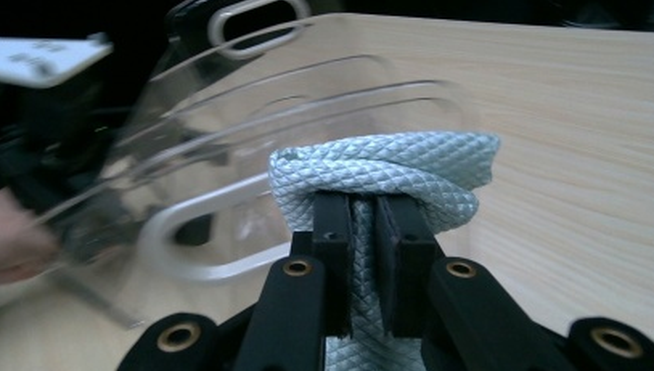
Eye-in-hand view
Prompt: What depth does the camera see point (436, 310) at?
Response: 0.07 m or so.

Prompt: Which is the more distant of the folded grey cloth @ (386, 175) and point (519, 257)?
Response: Point (519, 257), it's more distant.

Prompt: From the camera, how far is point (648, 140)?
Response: Maybe 0.25 m.

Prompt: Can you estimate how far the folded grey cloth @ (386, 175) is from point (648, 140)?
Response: Straight line: 0.27 m.

